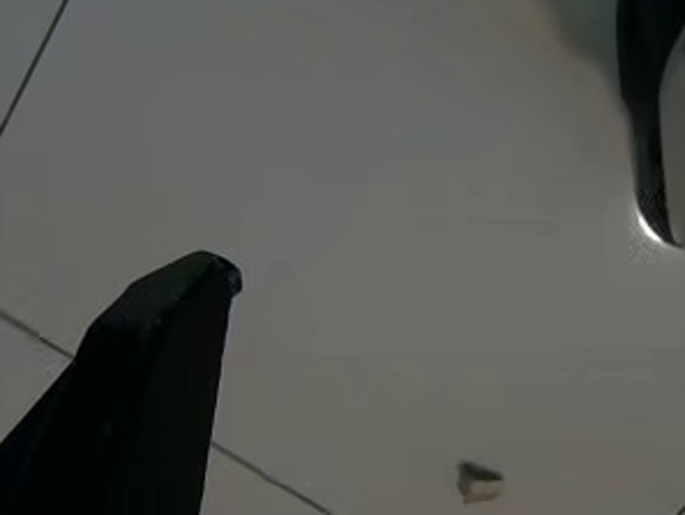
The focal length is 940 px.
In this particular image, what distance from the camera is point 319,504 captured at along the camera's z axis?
2.485ft

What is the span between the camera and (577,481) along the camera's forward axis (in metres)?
0.717

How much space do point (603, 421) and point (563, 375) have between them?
0.047 meters

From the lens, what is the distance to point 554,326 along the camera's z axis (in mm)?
677

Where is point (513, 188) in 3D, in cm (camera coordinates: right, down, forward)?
(12.0, -4.9, 64.6)

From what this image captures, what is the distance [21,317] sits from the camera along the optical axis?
2.471 feet

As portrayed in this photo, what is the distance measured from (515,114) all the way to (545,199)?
0.211ft

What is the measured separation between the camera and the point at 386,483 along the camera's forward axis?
74.2cm

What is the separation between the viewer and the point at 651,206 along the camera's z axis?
620 millimetres

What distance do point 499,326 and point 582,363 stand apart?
0.067 meters

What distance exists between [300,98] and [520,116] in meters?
0.151

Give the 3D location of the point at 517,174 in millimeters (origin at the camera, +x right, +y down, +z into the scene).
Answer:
(123, -58, 642)

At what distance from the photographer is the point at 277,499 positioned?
2.495 feet

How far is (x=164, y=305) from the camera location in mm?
96

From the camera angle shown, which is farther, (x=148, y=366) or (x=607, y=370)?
(x=607, y=370)

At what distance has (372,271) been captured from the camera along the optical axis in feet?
2.236

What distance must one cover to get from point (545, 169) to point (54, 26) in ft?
1.177

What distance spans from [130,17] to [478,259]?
0.971ft

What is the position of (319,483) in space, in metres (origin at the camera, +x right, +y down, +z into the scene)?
(-0.015, 0.172, 0.751)

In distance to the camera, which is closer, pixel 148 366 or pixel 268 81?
pixel 148 366
